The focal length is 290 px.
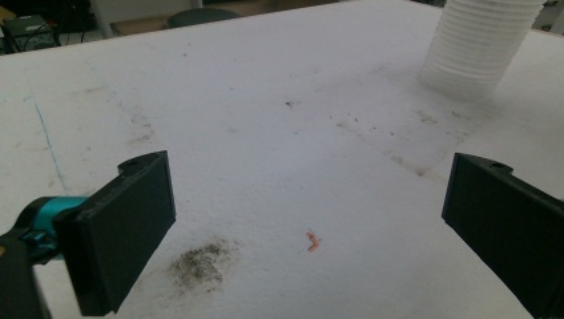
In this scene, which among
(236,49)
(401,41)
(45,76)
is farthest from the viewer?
(401,41)

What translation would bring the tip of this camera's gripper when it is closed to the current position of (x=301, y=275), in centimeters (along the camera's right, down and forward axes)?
(-0.1, 4.5, 1.8)

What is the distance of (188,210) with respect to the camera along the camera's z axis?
158 mm

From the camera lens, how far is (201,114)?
0.774ft

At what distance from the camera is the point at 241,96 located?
26.3 centimetres

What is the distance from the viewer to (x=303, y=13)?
21.11 inches

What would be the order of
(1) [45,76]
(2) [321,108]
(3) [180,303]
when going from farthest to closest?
1. (1) [45,76]
2. (2) [321,108]
3. (3) [180,303]

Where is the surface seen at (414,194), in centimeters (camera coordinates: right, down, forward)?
(8.1, 2.1, 17.6)

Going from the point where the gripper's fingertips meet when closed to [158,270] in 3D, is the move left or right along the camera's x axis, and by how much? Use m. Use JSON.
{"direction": "left", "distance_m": 0.065}

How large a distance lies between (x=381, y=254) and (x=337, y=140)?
0.097 metres

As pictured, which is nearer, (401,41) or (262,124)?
(262,124)

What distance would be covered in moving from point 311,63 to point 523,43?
1.293ft

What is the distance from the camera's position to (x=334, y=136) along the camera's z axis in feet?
0.725

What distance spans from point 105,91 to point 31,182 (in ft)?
0.394

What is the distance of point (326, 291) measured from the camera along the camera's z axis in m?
0.126

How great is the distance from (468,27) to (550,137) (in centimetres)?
11.3

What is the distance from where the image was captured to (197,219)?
0.502 feet

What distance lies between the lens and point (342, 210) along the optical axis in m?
0.163

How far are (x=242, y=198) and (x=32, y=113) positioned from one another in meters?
0.192

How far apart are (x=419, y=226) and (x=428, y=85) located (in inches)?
7.49

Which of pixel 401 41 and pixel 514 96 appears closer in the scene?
pixel 514 96

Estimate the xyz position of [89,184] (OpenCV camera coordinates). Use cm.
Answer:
(-11.4, 1.4, 16.9)

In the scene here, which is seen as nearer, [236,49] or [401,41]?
[236,49]

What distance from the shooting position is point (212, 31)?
41.2 cm

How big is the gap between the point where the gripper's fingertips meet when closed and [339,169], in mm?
83

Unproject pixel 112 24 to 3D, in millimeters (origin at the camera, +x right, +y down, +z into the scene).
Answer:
(-941, -750, 1588)

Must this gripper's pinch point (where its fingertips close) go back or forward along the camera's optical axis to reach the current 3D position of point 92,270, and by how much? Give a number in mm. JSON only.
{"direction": "back", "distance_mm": 57}
